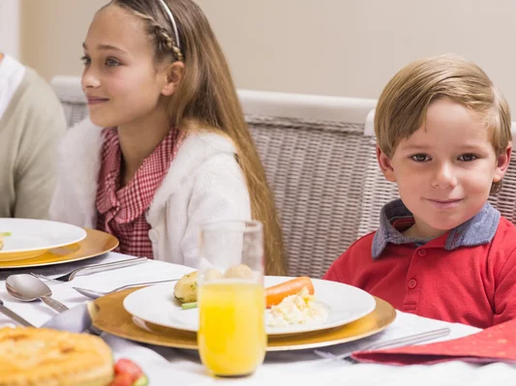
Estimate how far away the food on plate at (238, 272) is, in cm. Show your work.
Opposite edges: (224, 272), (253, 273)
Physical span across the line of sight ~ 2.5 cm
Apparent span = sqrt((253 - 224)**2 + (273 - 272)**2) = 29 px
Focal length ~ 1420 px
Depth = focal length * physical span / apparent span = 1420 * 2.5 / 29 = 122.4 cm
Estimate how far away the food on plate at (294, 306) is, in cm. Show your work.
Opposite edges: (268, 316), (327, 311)
Physical span across the line of sight ~ 5.7 cm
Apparent span = sqrt((327 - 268)**2 + (316 - 311)**2) = 59 px
Depth = focal length * physical span / apparent span = 1420 * 5.7 / 59 = 137.2 cm
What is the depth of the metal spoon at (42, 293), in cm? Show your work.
Opposite edges: (5, 286), (68, 307)
Physical span across the line of sight ~ 6.8 cm
Apparent span = sqrt((68 - 5)**2 + (307 - 286)**2) = 66 px
Depth = focal length * physical span / apparent span = 1420 * 6.8 / 66 = 146.3 cm
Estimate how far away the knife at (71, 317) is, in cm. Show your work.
Opposite edges: (41, 325), (100, 333)
Physical span across the line of sight ~ 5.6 cm
Apparent span = sqrt((100 - 41)**2 + (333 - 325)**2) = 60 px
Depth = focal length * physical span / apparent span = 1420 * 5.6 / 60 = 132.5 cm
